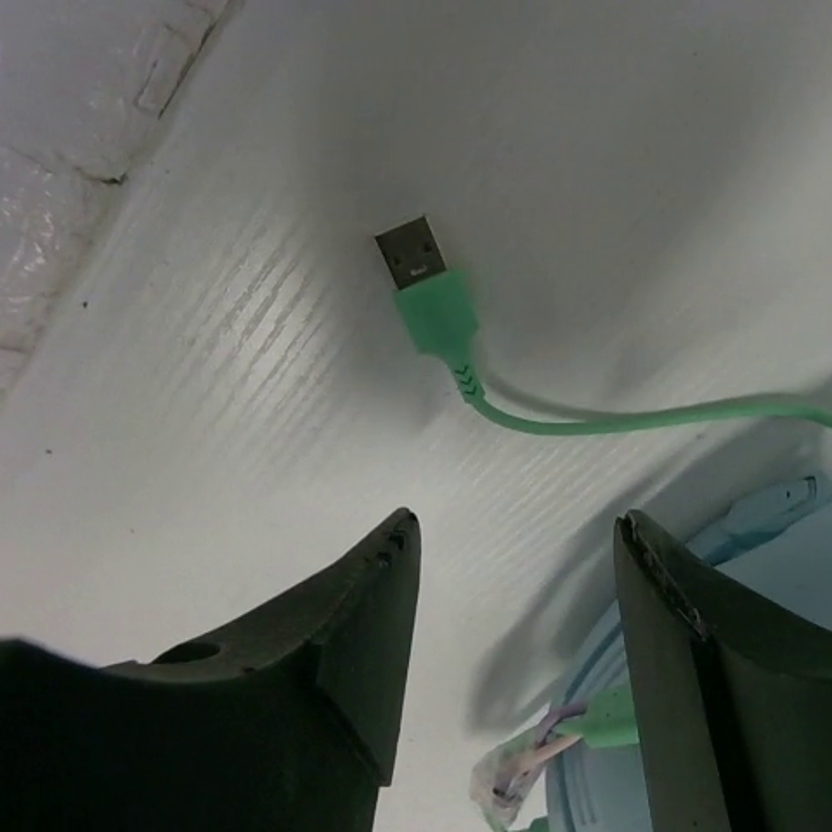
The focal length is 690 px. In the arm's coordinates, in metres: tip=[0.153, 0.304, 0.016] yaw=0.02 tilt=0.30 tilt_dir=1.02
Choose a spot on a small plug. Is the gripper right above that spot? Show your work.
Small plug: at (409, 250)
Where the gripper would land: (491, 447)
Gap right in the picture ≈ -0.016 m
Gap up in the picture ≈ 0.054 m
Picture right, in the arm's axes = (cos(yaw), sin(yaw)) = (cos(0.02), sin(0.02)) = (1.000, 0.020)
Picture up, in the arm's axes = (-sin(yaw), cos(yaw)) = (-0.020, 1.000)
Move = gap right × picture right + gap up × picture up = -0.016 × (1.000, 0.020) + 0.054 × (-0.020, 1.000) = (-0.017, 0.054) m
Target = tip + move = (0.153, 0.304) + (-0.017, 0.054) = (0.136, 0.358) m
Length of the move = √((-0.017)² + 0.054²) = 0.057 m
Lined up (within 0.02 m)? 0.057 ≥ 0.02, so no
